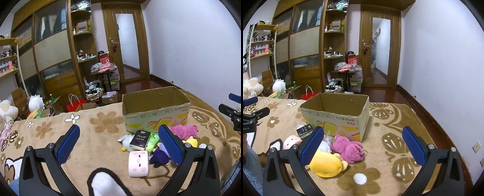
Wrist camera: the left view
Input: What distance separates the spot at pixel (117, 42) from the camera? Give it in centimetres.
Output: Approximately 171.8 cm
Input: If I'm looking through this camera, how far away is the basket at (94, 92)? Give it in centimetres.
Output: Approximately 134.7 cm
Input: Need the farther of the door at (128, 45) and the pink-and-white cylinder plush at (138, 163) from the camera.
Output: The door
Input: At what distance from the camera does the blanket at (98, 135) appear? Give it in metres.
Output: Approximately 0.350 m
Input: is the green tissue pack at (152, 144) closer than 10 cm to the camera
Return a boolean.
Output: False
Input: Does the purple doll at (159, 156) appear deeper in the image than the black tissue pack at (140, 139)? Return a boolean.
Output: False
